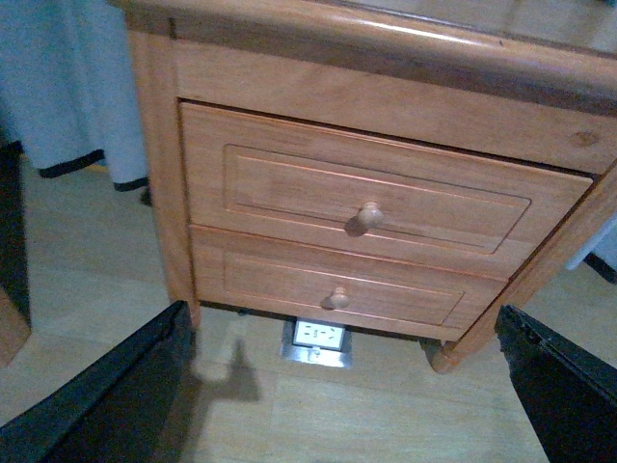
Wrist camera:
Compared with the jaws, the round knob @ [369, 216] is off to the right.
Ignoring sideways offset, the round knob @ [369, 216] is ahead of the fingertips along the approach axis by 25 cm.
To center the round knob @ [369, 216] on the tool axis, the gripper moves 5 cm right and 9 cm down.
